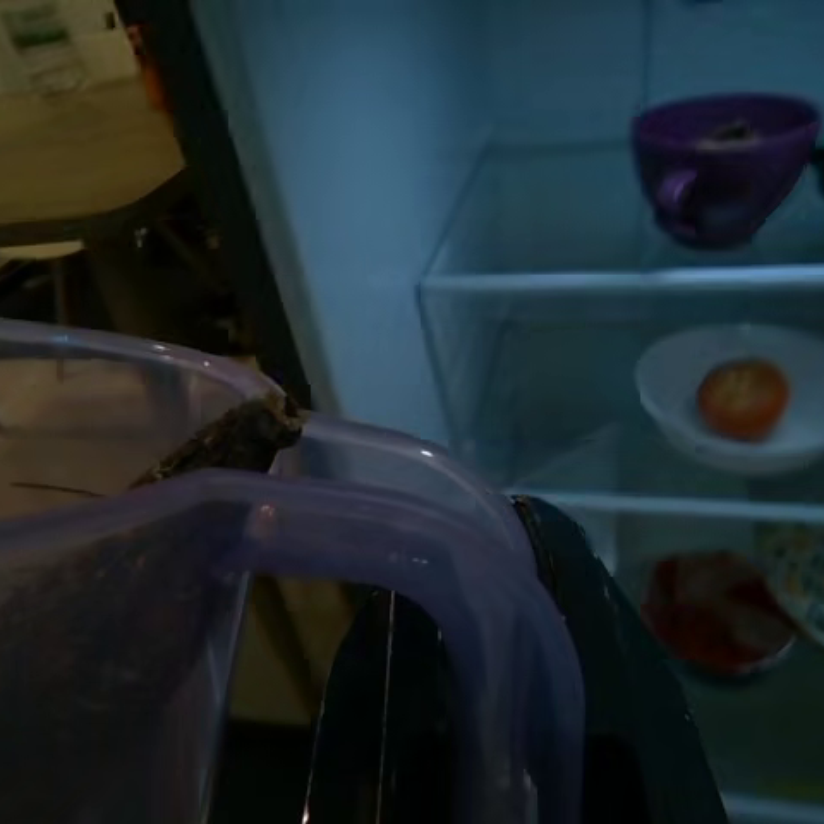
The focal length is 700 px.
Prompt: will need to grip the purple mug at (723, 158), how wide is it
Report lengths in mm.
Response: 85 mm

